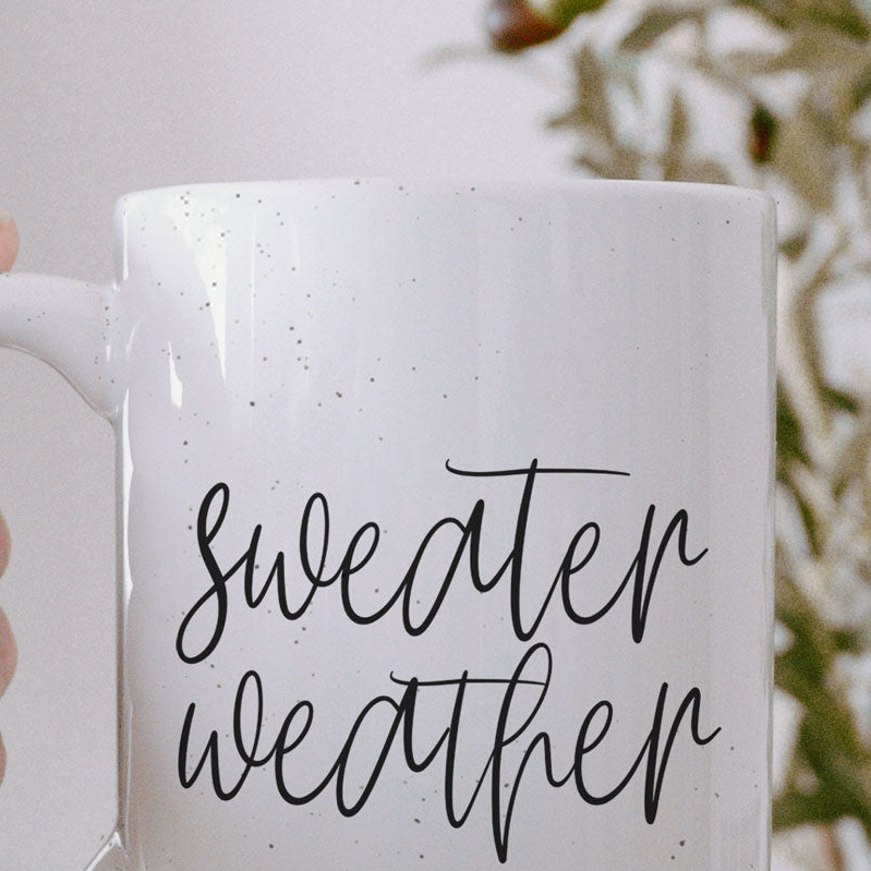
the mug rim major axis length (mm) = 78
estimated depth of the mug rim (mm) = 250
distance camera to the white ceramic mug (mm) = 253
